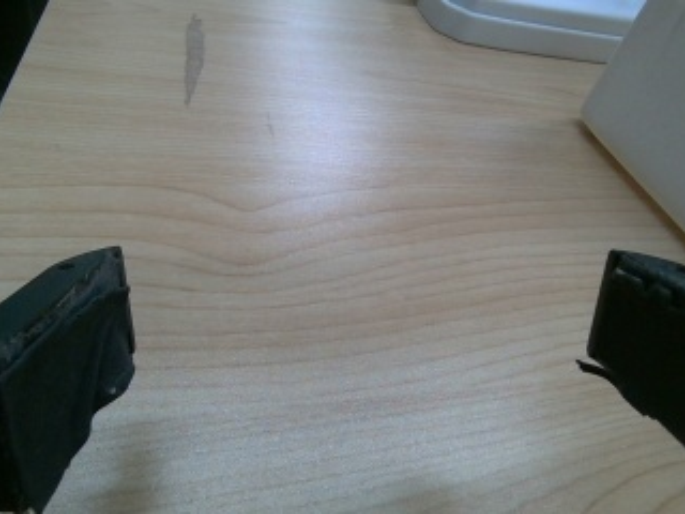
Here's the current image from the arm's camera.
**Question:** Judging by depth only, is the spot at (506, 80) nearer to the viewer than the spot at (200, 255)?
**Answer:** no

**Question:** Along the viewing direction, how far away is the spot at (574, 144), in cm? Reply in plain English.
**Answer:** 24.4 cm from the camera.

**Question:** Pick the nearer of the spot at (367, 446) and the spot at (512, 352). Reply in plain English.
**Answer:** The spot at (367, 446) sits closer.

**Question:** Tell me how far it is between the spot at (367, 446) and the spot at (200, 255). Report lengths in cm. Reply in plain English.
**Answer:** It's about 7.3 cm.

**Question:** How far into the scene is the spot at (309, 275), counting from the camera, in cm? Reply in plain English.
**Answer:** Depth: 14.5 cm.

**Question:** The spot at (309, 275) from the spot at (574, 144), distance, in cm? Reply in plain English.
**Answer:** Straight line: 17.4 cm.

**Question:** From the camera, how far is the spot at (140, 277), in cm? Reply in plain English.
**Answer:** Somewhere near 12.9 cm.

